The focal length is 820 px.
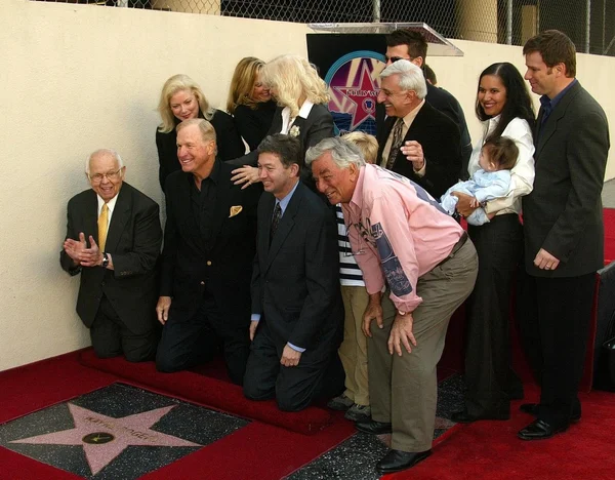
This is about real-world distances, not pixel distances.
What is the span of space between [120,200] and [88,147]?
47cm

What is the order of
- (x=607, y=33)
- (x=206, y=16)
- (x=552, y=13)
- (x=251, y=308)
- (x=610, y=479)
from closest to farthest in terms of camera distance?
1. (x=610, y=479)
2. (x=251, y=308)
3. (x=206, y=16)
4. (x=552, y=13)
5. (x=607, y=33)

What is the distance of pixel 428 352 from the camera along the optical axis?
364 centimetres

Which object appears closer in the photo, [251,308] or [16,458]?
[16,458]

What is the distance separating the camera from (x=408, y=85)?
4004 mm

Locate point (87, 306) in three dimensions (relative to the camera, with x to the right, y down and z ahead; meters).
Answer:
(-1.33, 0.40, 4.95)

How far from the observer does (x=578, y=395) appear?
4445 millimetres

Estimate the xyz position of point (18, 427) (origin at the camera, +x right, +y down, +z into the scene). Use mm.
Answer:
(-1432, 928, 4062)

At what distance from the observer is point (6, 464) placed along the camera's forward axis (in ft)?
12.0

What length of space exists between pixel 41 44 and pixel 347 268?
86.9 inches

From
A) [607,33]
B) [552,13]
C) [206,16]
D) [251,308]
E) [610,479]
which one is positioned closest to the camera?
[610,479]

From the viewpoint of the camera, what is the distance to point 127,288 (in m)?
4.86

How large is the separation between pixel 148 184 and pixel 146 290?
898 mm

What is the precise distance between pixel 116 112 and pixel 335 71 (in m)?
1.43

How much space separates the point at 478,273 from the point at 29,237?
260 centimetres

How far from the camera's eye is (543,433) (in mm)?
3850

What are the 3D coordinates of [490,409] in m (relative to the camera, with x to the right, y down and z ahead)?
(0.91, 0.84, 4.06)

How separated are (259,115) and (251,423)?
1.85m

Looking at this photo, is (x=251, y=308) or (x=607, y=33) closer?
(x=251, y=308)

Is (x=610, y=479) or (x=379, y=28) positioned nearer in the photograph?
(x=610, y=479)

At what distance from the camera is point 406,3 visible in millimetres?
8367

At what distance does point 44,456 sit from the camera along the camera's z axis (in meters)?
3.74

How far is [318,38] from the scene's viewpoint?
4898mm
